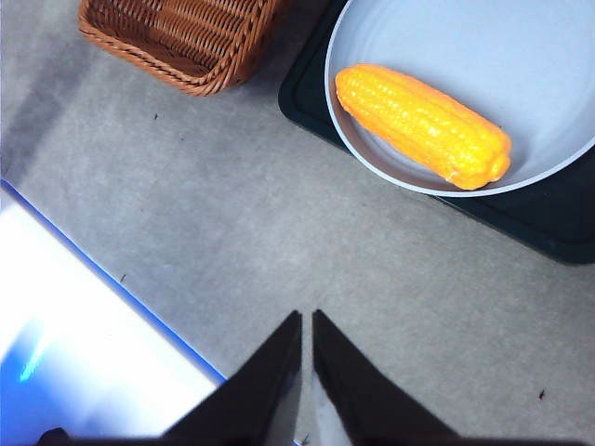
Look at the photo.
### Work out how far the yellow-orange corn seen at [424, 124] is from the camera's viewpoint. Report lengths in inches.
10.5 in.

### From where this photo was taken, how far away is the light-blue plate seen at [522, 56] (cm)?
29.1 cm.

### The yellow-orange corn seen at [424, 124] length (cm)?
13.4 cm.

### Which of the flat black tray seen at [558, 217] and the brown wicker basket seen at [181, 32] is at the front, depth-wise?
The flat black tray.

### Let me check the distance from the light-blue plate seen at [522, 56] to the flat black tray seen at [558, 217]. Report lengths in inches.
4.5 in.

